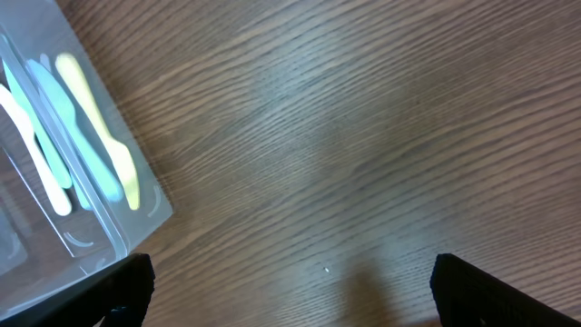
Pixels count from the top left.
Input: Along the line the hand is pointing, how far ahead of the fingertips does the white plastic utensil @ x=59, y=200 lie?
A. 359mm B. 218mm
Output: B. 218mm
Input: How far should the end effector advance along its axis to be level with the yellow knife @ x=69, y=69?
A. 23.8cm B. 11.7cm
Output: A. 23.8cm
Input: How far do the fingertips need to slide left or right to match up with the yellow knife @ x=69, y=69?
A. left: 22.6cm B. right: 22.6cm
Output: A. left: 22.6cm
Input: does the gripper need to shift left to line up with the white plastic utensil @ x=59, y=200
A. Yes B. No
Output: A. Yes
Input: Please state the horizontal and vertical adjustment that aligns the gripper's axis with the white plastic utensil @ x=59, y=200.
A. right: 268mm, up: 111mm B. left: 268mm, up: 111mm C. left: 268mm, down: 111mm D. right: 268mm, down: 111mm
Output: C. left: 268mm, down: 111mm
